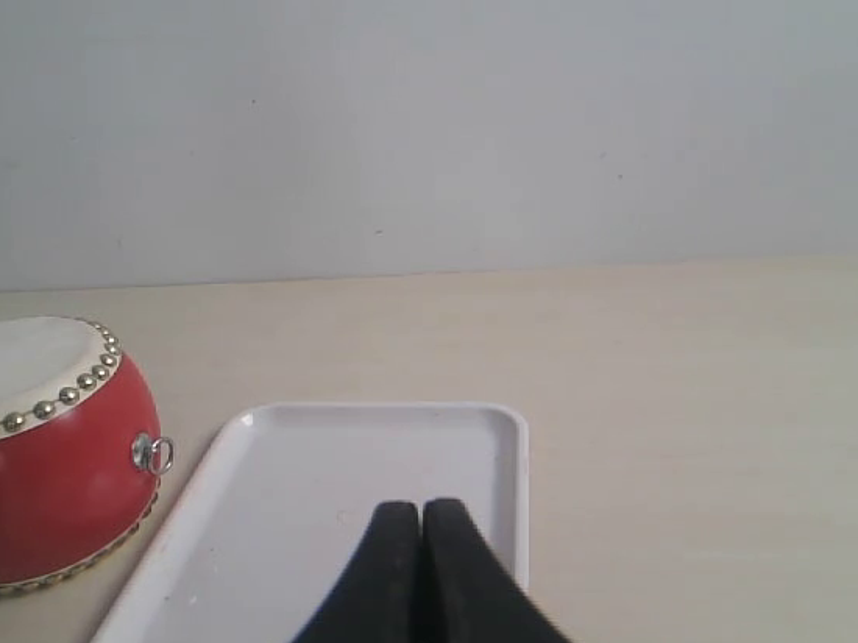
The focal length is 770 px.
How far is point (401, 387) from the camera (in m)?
0.526
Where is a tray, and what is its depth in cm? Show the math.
Location: (303, 514)
Endpoints: (98, 628), (528, 435)
Size in pixels = √((528 − 98)² + (628 − 435)²) = 471 px
Real size ≈ 24.7 cm
Distance = focal length × real size / size in pixels = 770 × 24.7 / 471 = 40.4 cm
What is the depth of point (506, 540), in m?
0.383
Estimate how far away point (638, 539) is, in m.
0.385
